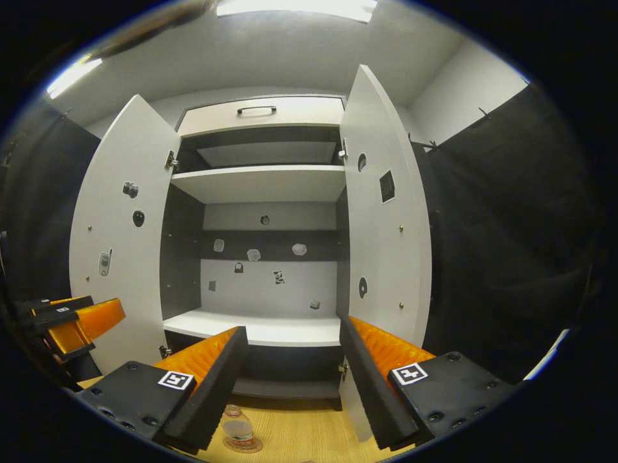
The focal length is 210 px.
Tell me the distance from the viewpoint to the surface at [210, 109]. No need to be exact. Its depth is about 49 cm.
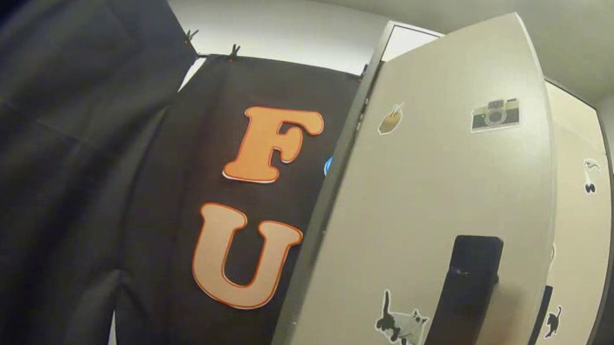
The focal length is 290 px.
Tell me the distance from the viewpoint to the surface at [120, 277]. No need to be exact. Its depth is about 61 cm.
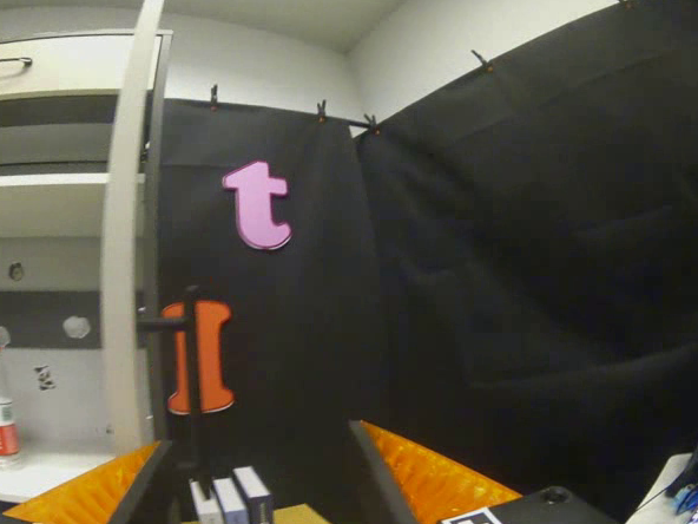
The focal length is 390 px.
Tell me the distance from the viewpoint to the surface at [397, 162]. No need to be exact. Its depth is about 117 cm.
